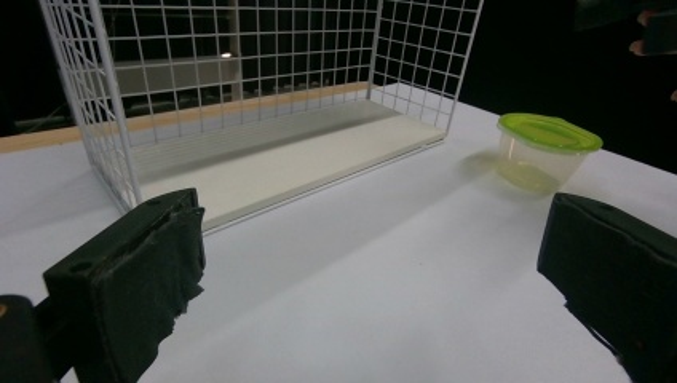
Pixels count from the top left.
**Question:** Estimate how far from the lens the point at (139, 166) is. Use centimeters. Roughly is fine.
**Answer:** ~32 centimeters

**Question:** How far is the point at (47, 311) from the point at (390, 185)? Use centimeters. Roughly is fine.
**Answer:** ~33 centimeters

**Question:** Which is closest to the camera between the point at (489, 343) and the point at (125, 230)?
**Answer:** the point at (125, 230)

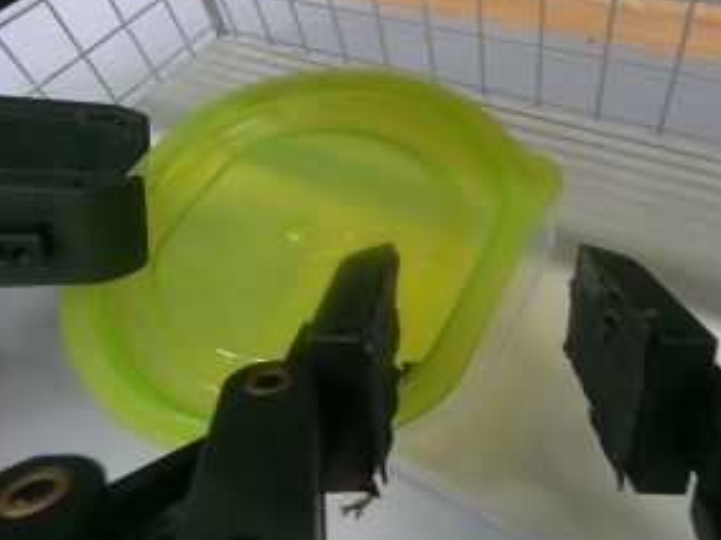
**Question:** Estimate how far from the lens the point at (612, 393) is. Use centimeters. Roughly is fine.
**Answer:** ~8 centimeters

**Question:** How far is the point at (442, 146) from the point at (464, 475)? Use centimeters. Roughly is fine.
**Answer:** ~9 centimeters

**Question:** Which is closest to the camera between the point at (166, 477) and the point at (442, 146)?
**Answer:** the point at (166, 477)

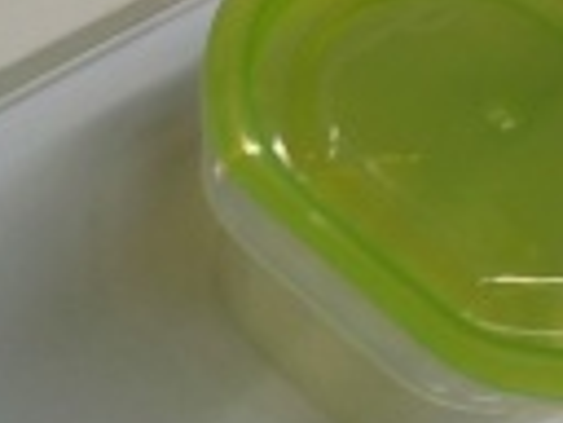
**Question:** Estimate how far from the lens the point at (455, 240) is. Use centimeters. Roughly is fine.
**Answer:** ~15 centimeters

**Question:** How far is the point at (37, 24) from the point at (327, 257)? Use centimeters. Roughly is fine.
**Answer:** ~11 centimeters

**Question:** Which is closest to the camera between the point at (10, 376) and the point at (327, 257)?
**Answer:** the point at (327, 257)

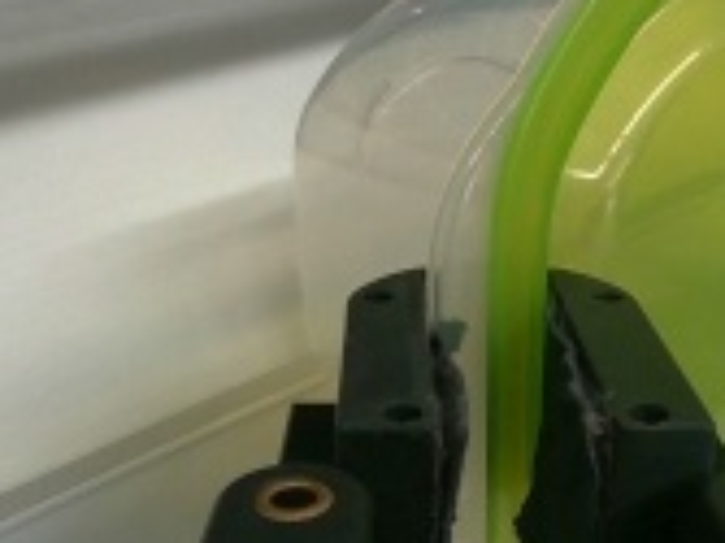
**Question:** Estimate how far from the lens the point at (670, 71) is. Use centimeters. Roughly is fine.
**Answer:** ~13 centimeters

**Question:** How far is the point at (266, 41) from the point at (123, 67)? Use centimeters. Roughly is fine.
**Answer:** ~4 centimeters

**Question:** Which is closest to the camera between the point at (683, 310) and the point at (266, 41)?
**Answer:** the point at (683, 310)

